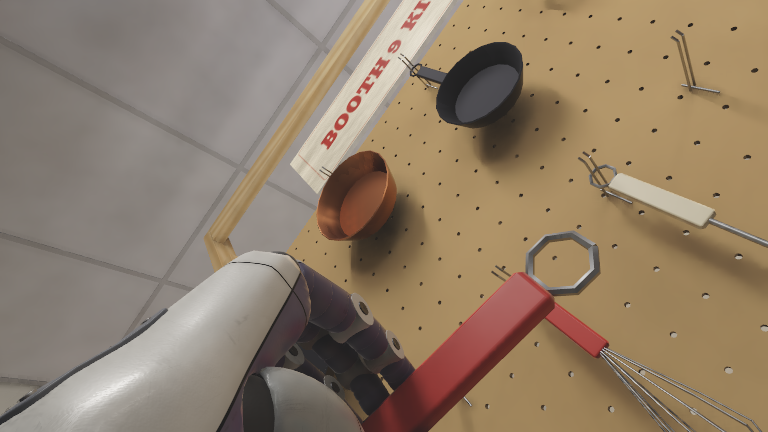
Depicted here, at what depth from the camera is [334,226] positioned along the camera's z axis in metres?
0.774

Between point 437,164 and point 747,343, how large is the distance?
0.482 meters

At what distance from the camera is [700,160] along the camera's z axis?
46.2 cm

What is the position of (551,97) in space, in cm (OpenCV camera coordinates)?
(26.0, -18.4, 63.2)

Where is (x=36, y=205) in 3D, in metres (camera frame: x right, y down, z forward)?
(-1.330, -0.040, 1.559)

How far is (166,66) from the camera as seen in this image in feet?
5.143

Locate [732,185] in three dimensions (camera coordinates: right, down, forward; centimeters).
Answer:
(37.0, -3.2, 43.3)

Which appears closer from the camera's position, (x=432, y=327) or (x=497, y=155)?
(x=432, y=327)

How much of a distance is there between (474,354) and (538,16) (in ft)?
2.389

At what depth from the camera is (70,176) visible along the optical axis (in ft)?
5.158

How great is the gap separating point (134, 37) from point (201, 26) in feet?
0.775

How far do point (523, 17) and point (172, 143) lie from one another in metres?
1.486

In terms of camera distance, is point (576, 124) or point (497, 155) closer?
point (576, 124)

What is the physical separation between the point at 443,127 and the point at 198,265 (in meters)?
1.655

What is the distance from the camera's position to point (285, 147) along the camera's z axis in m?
1.376

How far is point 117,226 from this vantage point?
5.699 feet

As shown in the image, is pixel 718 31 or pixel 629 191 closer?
pixel 629 191

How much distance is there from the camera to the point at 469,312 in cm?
57.7

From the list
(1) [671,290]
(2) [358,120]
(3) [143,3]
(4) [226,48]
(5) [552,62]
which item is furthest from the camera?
(4) [226,48]

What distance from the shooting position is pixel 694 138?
476 millimetres

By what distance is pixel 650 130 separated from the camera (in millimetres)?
513

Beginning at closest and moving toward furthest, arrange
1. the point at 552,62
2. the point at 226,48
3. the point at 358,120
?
the point at 552,62, the point at 358,120, the point at 226,48

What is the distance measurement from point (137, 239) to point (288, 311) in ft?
6.542
